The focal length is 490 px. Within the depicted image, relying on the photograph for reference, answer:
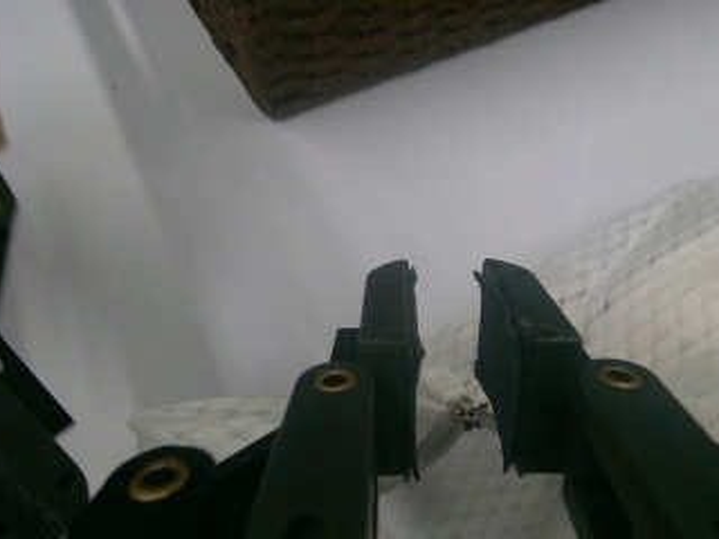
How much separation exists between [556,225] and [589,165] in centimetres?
4.3

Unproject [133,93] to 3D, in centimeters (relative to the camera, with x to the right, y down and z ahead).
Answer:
(-11.6, -9.2, 26.4)

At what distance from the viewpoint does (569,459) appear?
0.229 ft

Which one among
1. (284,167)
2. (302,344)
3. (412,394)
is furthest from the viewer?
(284,167)

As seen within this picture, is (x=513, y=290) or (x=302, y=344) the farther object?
(x=302, y=344)

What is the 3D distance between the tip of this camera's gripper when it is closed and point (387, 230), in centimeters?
10.3

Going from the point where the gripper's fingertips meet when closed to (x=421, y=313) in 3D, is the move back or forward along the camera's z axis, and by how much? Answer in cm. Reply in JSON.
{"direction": "forward", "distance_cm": 7.8}

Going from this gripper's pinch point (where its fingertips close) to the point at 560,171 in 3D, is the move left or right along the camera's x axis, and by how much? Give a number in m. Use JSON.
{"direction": "right", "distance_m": 0.076}

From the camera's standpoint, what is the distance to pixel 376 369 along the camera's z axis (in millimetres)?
73

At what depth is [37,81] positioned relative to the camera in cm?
27.0

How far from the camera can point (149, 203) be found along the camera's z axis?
8.84 inches

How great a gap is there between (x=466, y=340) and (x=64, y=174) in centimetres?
19.7

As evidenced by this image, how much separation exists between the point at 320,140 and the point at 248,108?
0.145ft

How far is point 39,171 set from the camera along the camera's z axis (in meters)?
0.24

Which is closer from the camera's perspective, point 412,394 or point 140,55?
point 412,394

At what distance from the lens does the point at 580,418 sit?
0.06m

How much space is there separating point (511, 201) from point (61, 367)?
0.19m

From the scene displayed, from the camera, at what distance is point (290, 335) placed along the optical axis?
18.7cm

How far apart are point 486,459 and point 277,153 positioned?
0.542ft

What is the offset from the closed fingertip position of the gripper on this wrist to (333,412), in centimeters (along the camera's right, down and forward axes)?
(-2.2, 1.2, -4.8)

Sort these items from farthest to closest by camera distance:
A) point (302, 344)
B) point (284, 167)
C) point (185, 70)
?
1. point (185, 70)
2. point (284, 167)
3. point (302, 344)

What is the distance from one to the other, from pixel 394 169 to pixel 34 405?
165 millimetres

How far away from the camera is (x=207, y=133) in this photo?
247 mm

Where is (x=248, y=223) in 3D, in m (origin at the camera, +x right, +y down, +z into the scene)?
(-0.047, -0.020, 0.216)

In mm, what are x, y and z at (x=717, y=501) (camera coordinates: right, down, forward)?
(35, 23, 45)

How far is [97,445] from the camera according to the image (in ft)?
0.56

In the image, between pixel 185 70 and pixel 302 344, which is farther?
pixel 185 70
